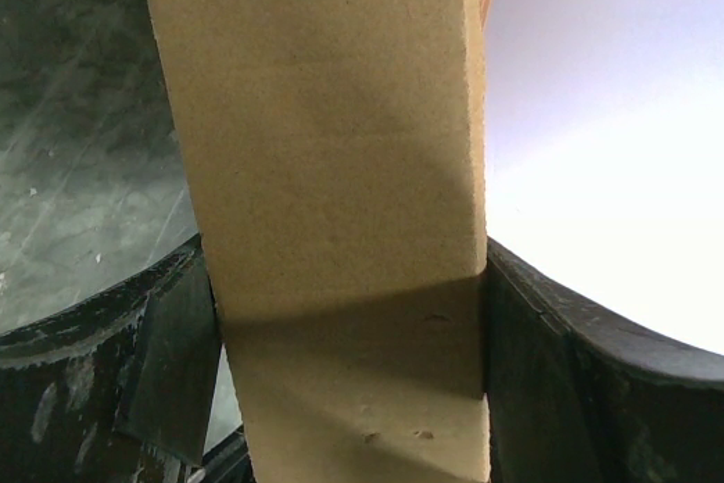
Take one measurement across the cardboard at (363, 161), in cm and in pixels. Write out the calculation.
Real span ≈ 6.2 cm
Endpoints: (186, 169), (482, 156)
Apparent span = √((482 - 186)² + (169 - 156)²) = 296 px
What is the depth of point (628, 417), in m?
0.067
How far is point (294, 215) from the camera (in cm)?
11.8
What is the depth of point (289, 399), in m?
0.137
